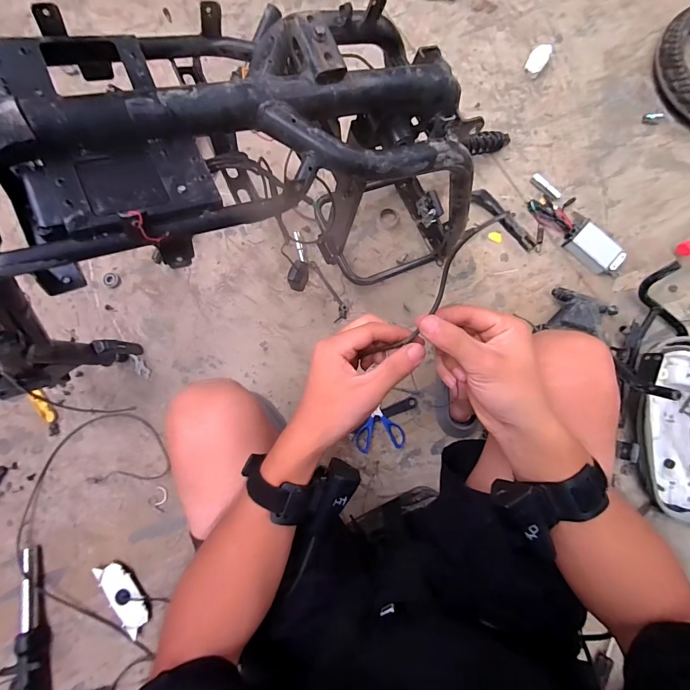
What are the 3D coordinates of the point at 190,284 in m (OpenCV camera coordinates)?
(-0.347, -0.135, 0.837)

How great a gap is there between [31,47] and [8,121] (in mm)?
103

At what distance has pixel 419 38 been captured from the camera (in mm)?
960

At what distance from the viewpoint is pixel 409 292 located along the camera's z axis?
861 mm

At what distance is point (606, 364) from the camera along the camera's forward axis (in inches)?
14.64

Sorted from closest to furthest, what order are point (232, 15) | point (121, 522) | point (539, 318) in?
point (121, 522)
point (539, 318)
point (232, 15)

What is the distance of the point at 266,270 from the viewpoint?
845mm

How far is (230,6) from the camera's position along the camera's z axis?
958mm

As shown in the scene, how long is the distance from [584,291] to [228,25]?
1.110m

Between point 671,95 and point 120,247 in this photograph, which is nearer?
point 120,247

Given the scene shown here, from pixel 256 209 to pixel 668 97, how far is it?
1156 mm

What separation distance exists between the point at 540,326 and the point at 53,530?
1101mm

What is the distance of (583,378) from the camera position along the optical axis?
36.0 centimetres

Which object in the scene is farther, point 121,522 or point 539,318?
point 539,318

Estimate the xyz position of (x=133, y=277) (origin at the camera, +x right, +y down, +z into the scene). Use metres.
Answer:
(-0.479, -0.154, 0.845)

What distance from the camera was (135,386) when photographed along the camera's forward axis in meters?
0.807

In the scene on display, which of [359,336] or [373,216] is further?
[373,216]

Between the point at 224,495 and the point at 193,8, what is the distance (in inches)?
48.45

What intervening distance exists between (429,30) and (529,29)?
0.860 ft

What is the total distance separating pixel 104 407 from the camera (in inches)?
31.34

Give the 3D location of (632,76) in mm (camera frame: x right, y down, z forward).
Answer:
(726, -680, 945)

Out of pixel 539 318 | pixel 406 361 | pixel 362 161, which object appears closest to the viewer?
pixel 406 361

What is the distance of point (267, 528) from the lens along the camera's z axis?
320 millimetres
